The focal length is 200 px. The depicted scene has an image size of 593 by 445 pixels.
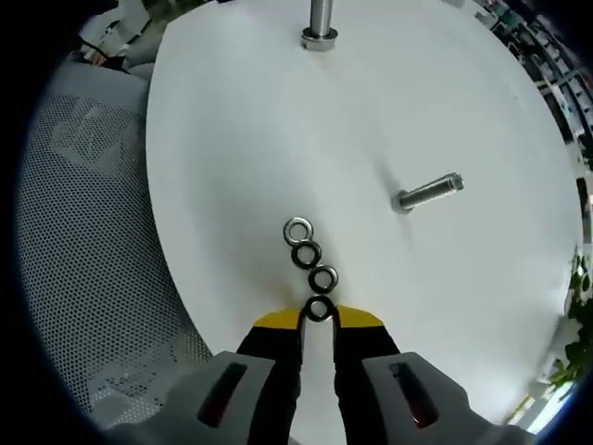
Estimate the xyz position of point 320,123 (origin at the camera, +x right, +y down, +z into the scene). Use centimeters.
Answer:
(0.6, -7.2, 13.2)

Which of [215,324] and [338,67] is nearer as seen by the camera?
[215,324]

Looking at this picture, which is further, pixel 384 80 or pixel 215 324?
pixel 384 80

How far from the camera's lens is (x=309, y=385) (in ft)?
0.374

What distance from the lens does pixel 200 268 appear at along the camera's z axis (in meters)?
0.120

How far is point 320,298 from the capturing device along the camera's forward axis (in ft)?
0.396

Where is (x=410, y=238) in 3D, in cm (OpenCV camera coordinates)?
(7.0, 1.2, 12.6)

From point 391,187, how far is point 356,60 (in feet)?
0.441

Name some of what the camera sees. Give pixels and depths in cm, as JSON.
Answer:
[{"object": "table", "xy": [233, 139], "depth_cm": 12.9}]

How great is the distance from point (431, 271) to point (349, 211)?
3.09 inches

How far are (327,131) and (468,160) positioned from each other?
5.38 inches

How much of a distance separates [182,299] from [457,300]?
0.731ft

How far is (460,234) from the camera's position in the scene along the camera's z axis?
0.128 meters

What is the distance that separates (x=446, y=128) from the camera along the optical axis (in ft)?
0.449

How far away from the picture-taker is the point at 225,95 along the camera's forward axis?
0.133 meters

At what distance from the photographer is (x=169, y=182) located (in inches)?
4.92

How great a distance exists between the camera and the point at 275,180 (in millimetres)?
127
